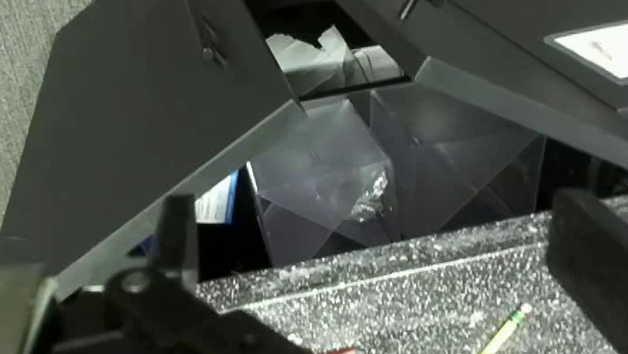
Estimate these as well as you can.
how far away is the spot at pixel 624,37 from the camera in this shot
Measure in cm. 87.2
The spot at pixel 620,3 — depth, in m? 0.981
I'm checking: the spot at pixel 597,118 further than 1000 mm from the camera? nope
